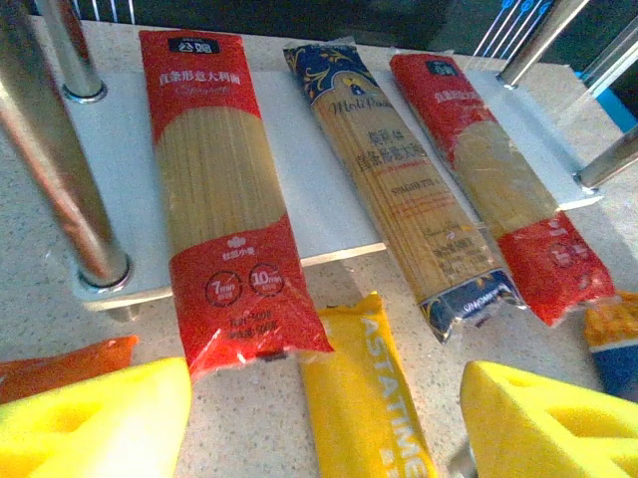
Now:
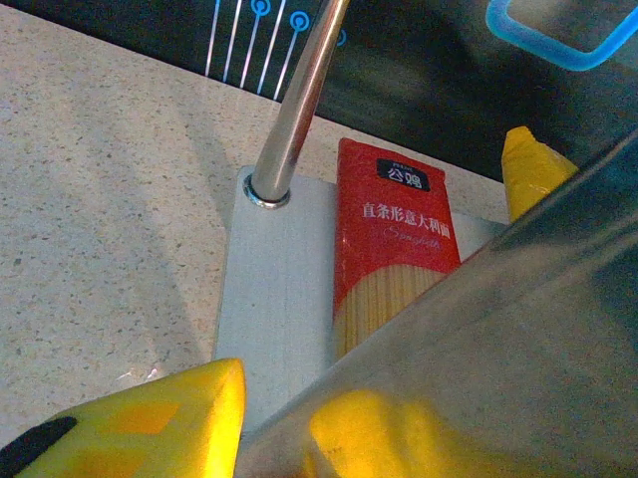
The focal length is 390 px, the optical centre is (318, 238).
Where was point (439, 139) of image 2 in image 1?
[262, 16]
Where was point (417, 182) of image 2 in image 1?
[207, 49]
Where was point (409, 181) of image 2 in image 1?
[199, 49]
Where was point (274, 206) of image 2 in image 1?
[95, 100]
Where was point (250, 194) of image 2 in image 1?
[72, 97]
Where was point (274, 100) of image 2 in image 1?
[97, 21]
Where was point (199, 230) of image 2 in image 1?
hidden
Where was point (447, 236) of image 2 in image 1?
[237, 82]
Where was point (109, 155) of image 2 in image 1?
out of view
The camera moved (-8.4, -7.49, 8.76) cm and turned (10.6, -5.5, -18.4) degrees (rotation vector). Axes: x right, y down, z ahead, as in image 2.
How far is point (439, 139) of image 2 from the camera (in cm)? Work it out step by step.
Same point in image 1: (262, 16)
Lens distortion: small
Corrected for the turn = (262, 16) rotated by (-10.6, 5.5, 18.4) degrees = (358, 103)
Shift in x = 358 - 439 = -81 px
Pixels from centre = 358 - 318 = 40 px
Depth = (focal length · move right - pixels from centre · move ahead) / shift = (390 · (-8.4) - 40 · 8.76) / (-81) = (-3276 - 350.4) / (-81) = -3626.4 / (-81) = 44.8 cm
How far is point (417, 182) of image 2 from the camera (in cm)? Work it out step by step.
Same point in image 1: (207, 49)
Lens distortion: small
Corrected for the turn = (207, 49) rotated by (-10.6, 5.5, 18.4) degrees = (301, 116)
Shift in x = 301 - 417 = -116 px
Pixels from centre = 301 - 318 = -17 px
Depth = (focal length · move right - pixels from centre · move ahead) / shift = (390 · (-8.4) - (-17) · 8.76) / (-116) = (-3276 - (-148.92)) / (-116) = -3127.08 / (-116) = 27.0 cm
